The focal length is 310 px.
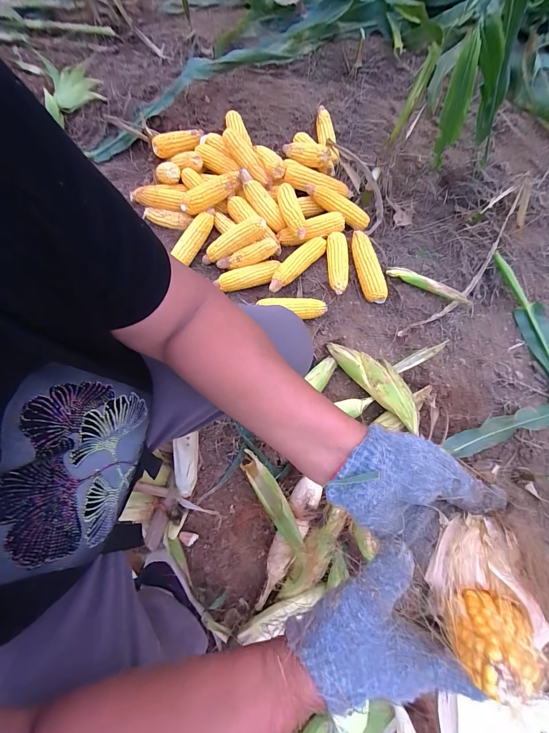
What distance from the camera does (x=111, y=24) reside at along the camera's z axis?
1.248 m

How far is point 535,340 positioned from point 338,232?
59.6 cm

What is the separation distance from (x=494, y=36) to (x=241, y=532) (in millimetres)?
1151

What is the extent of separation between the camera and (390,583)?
0.758 ft

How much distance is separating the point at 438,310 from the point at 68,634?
917 millimetres

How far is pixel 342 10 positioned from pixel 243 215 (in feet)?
2.621

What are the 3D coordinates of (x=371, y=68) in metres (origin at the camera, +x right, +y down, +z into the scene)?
(0.366, -1.125, 1.158)

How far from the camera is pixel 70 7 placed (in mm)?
1233

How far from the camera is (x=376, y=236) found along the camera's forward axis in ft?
2.966

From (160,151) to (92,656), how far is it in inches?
46.82

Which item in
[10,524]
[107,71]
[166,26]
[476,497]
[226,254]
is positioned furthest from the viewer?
[166,26]

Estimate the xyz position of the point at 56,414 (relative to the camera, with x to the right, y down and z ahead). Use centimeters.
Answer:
(-16.7, 3.7, 23.4)

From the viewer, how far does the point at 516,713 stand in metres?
0.582

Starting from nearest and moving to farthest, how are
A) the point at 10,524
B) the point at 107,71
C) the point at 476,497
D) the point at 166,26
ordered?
the point at 10,524
the point at 476,497
the point at 107,71
the point at 166,26

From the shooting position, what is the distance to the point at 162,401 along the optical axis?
0.404 metres

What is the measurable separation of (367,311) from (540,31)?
1222 mm

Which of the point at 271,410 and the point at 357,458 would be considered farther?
the point at 271,410

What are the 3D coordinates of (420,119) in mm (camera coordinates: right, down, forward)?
(486, -821, 1019)

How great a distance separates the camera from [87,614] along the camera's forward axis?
0.312 meters

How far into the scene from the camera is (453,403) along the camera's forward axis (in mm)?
747

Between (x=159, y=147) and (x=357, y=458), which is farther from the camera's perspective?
(x=159, y=147)

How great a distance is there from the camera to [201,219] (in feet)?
2.871

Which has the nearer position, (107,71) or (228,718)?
(228,718)
